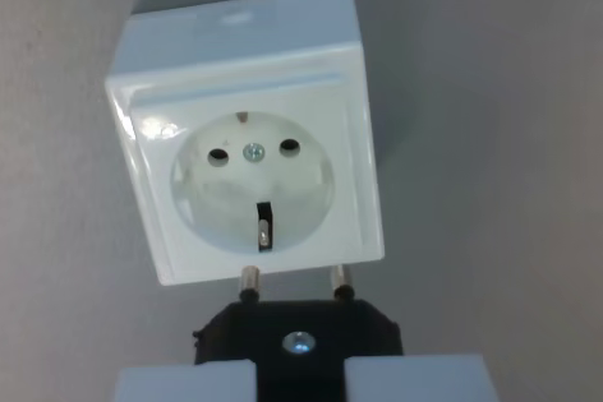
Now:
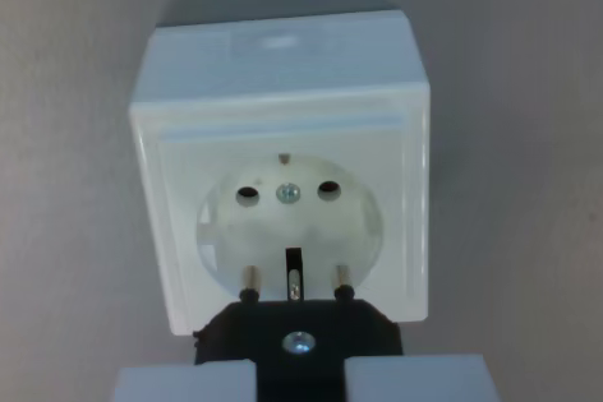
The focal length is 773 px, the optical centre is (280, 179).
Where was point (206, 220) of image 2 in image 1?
[179, 177]
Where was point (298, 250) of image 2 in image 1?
[268, 204]
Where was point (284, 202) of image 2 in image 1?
[250, 161]
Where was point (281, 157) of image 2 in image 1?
[239, 116]
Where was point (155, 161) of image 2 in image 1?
[130, 128]
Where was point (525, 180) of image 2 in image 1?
[475, 132]
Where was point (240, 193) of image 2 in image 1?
[212, 155]
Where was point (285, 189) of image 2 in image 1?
[251, 149]
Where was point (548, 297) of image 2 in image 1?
[508, 240]
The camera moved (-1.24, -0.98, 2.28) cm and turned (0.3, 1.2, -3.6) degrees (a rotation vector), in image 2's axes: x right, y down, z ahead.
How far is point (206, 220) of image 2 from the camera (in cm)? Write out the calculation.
Match in image 1: (179, 177)
Lens distortion: small
With the camera's turn undone = (179, 177) rotated by (-0.3, -1.2, 3.6) degrees = (163, 174)
Disparity in y = 174 - 220 = -46 px
Pixels from centre = 174 - 179 = -5 px
Depth = (focal length * move down - pixels from centre * move ahead) / disparity = (773 * (-0.98) - (-5) * 2.28) / (-46) = (-757.54 - (-11.4)) / (-46) = -746.14 / (-46) = 16.2 cm
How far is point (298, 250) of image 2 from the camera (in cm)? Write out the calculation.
Match in image 1: (268, 204)
Lens distortion: small
With the camera's turn undone = (268, 204) rotated by (-0.3, -1.2, 3.6) degrees = (250, 207)
Disparity in x = 250 - 298 = -48 px
Pixels from centre = 250 - 280 = -30 px
Depth = (focal length * move right - pixels from centre * move ahead) / disparity = (773 * (-1.24) - (-30) * 2.28) / (-48) = (-958.52 - (-68.4)) / (-48) = -890.12 / (-48) = 18.5 cm
